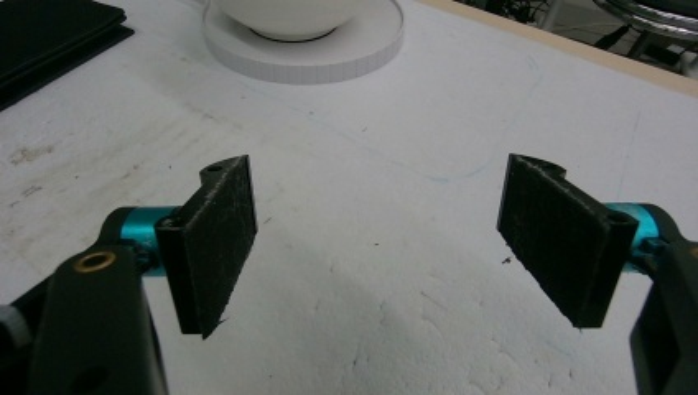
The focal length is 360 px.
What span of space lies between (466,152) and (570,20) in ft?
6.216

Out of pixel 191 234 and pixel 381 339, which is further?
pixel 381 339

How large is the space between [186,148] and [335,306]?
0.428 ft

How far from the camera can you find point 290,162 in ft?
0.683

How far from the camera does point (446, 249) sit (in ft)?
0.579

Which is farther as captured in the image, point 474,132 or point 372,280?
point 474,132

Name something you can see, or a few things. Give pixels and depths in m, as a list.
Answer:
- black case (50, 32): 0.263 m
- bowl (283, 17): 0.235 m

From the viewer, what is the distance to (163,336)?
0.145 metres

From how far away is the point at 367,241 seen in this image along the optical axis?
177 mm

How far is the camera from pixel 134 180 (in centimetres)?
19.5

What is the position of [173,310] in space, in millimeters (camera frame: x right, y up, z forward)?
(-74, -48, 150)

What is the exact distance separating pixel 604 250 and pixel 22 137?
287 mm

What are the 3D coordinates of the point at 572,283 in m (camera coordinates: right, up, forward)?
(0.051, -0.020, 0.081)

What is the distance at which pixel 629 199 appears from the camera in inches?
7.90

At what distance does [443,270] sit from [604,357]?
7.2 centimetres

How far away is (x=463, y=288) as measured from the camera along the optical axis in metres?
0.164

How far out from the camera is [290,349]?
0.472ft

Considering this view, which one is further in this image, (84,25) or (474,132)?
(84,25)
